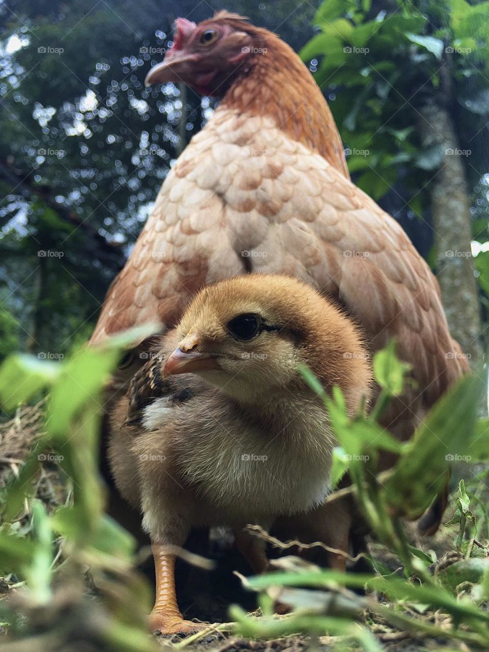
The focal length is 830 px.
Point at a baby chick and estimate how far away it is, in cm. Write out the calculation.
Position in the image: (235, 418)
Edge pixels: (151, 624), (305, 285)
Size in the image = sqrt((305 - 151)^2 + (624 - 285)^2) = 372 px
Actual size ≈ 10.5 cm
Depth = focal length * actual size / size in the image = 830 * 10.5 / 372 = 23.4 cm
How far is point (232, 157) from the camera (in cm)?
28.6
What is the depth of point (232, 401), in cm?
24.0
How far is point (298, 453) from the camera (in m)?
0.232
